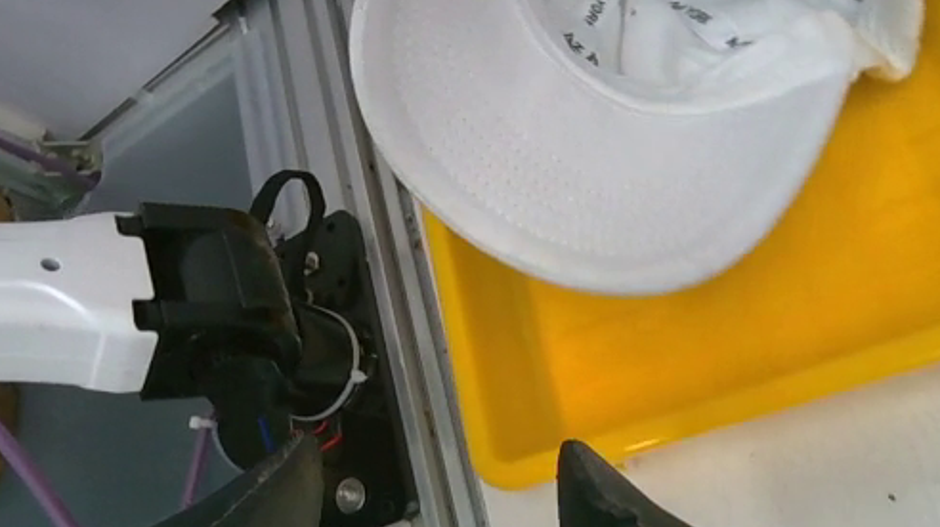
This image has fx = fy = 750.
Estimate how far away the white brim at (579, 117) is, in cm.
25.3
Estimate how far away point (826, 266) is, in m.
0.326
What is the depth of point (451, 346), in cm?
34.2
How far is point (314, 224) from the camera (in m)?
0.465
